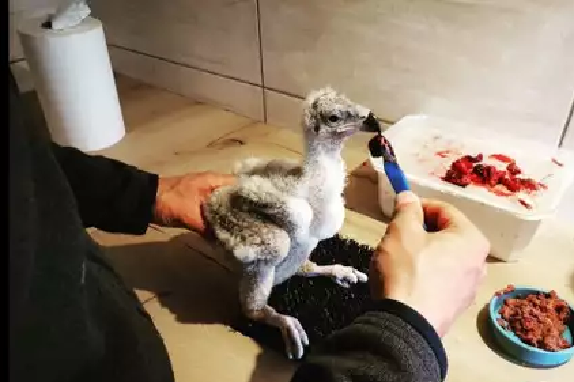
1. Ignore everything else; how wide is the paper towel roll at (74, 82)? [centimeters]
~11.7 centimeters
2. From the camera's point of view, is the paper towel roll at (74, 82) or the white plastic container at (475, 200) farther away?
the paper towel roll
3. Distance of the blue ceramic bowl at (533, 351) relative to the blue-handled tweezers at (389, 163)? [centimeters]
~24.0 centimeters
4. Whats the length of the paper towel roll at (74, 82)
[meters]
~0.212 meters
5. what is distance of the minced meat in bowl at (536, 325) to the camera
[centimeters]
~68.3 centimeters
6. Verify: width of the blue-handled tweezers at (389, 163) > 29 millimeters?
nope
